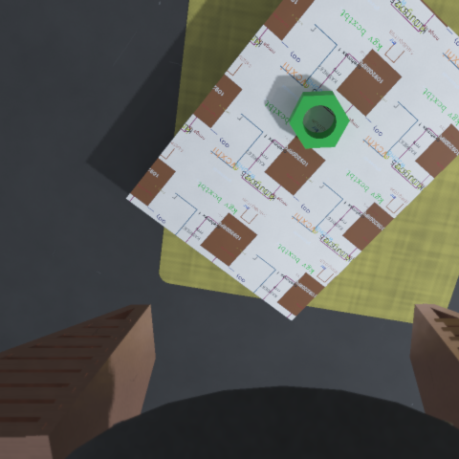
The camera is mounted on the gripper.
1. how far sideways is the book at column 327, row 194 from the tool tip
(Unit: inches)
Around 1.2 inches to the right.
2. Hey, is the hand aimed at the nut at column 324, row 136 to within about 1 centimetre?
No.
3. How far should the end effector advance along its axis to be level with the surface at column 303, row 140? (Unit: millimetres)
I'd say 233 millimetres.
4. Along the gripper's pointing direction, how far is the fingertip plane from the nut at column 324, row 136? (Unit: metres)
Around 0.237 metres forward.
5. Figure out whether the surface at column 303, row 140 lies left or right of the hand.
I'm going with right.
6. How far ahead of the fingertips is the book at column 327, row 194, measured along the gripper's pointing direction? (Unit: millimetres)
Something like 252 millimetres.
